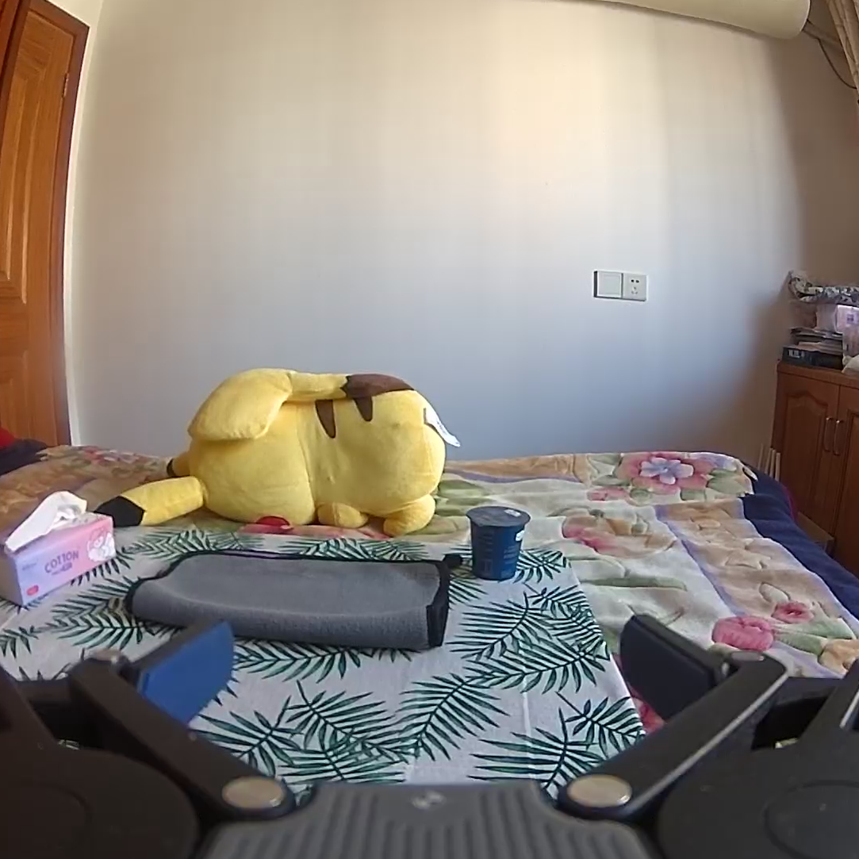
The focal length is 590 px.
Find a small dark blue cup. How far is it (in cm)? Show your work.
Pixel: (495, 526)
Edges: (498, 506), (498, 580)
Size in the image = 580 − 506 = 74 px
Real size ≈ 8.0 cm
Distance from the camera = focal length × real size / size in the image = 590 × 8.0 / 74 = 63.8 cm
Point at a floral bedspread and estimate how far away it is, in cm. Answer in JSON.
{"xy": [653, 533], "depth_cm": 80.8}
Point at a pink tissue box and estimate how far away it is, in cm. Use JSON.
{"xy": [63, 555], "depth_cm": 54.0}
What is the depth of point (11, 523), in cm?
69.7
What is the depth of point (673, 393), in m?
1.762
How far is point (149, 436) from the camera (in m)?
1.937
